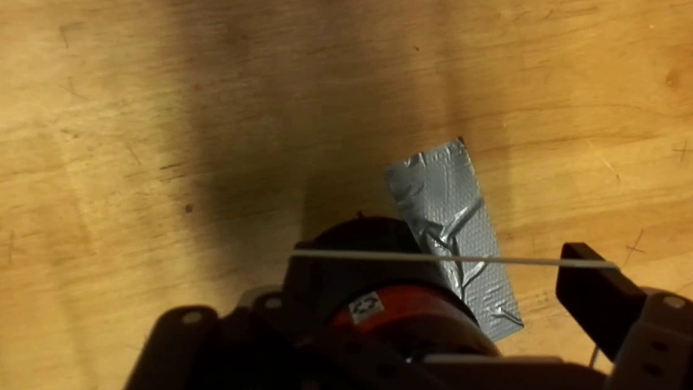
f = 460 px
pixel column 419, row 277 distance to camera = 20 cm
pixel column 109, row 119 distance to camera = 23 cm
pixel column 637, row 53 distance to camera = 26 cm
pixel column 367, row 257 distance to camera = 23 cm
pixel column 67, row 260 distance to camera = 24 cm
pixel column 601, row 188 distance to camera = 27 cm
